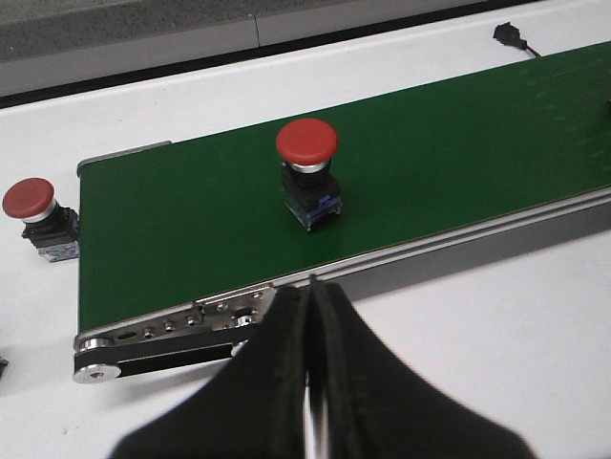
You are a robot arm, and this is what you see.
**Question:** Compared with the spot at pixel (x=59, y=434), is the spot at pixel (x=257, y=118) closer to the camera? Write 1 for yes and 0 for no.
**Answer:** 0

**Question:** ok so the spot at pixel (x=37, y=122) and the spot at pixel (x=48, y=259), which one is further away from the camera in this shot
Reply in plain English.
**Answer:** The spot at pixel (x=37, y=122) lies farther out.

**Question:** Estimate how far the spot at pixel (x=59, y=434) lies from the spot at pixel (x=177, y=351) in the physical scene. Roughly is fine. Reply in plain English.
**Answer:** About 12cm, straight-line.

